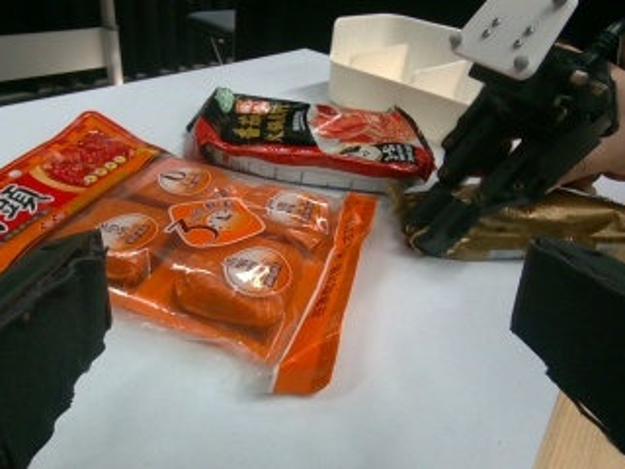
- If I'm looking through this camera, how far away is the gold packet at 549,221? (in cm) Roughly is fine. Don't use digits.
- Thirty centimetres
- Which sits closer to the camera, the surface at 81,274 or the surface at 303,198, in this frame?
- The surface at 81,274
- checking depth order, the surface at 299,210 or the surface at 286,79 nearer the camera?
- The surface at 299,210
